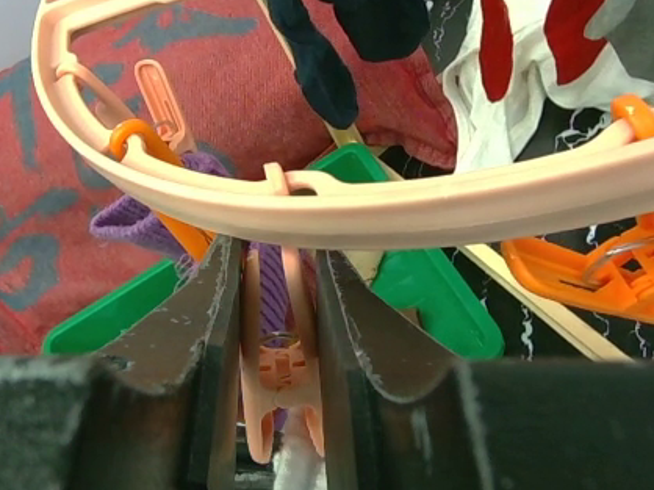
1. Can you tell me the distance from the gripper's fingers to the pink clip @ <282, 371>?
roughly 2.9 centimeters
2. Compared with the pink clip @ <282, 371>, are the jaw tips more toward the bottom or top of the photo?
top
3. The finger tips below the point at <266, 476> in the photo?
no
